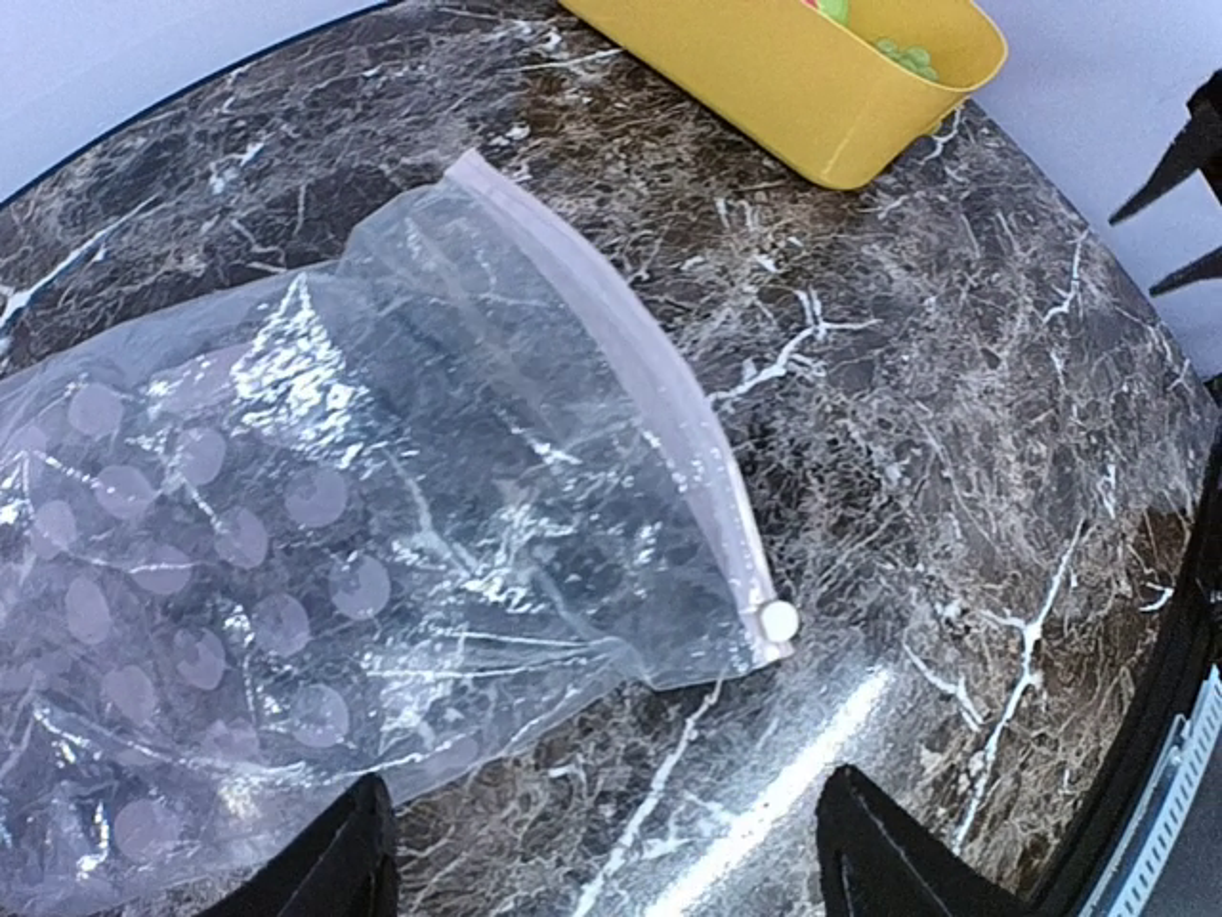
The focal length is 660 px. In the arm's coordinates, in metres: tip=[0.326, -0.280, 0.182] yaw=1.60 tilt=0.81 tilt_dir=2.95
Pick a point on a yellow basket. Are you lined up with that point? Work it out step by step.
Yellow basket: at (804, 85)
Spot straight below the gripper: (515, 745)
Offset right in the image ≈ 0.144 m
Offset up in the image ≈ 0.336 m
Image right, in the arm's axes = (cos(yaw), sin(yaw)) = (cos(1.60), sin(1.60)) = (-0.029, 1.000)
Image up, in the arm's axes = (-sin(yaw), cos(yaw)) = (-1.000, -0.029)
Move = offset right × image right + offset up × image up = 0.144 × (-0.029, 1.000) + 0.336 × (-1.000, -0.029) = (-0.340, 0.134) m
Goal = tip + move = (0.326, -0.280) + (-0.340, 0.134) = (-0.014, -0.146) m
Distance to move = √((-0.340)² + 0.134²) = 0.365 m
Lined up (within 0.02 m)? 0.365 ≥ 0.02, so no
